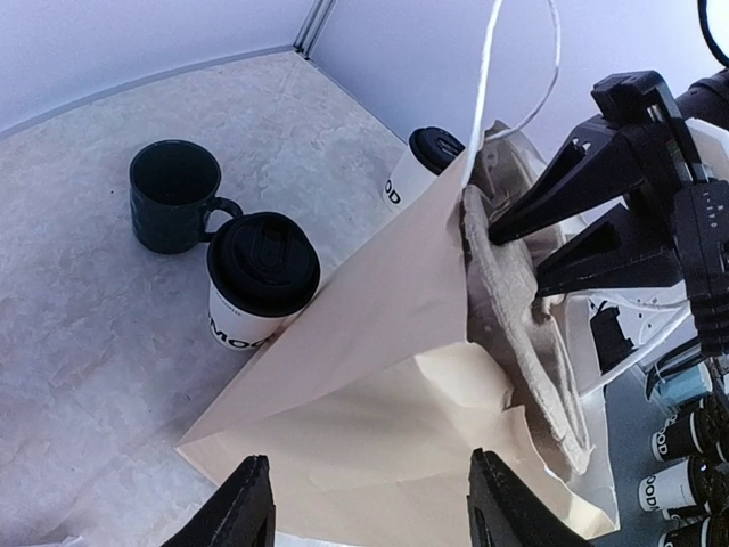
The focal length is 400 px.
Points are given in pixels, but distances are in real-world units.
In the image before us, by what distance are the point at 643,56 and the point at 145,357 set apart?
764mm

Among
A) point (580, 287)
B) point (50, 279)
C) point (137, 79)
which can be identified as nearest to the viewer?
point (580, 287)

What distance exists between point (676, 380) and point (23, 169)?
1.15 m

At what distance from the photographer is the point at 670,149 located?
11.8 cm

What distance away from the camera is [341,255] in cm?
48.9

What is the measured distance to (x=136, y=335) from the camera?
327 millimetres

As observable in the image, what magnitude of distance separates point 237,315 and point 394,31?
62.7cm

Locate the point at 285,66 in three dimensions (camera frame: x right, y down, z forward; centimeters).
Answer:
(-14.8, -38.2, 66.5)

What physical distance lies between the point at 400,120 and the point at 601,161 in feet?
2.22

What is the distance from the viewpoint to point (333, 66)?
76.9 centimetres

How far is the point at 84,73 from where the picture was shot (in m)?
0.42

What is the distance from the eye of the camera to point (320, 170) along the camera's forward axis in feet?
1.82

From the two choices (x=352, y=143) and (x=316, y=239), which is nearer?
(x=316, y=239)

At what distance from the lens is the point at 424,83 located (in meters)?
0.69

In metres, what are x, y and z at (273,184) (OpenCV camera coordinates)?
(-0.118, -0.116, 0.501)

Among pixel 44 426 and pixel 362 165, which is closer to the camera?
pixel 44 426

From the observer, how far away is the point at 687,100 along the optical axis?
5.11 inches
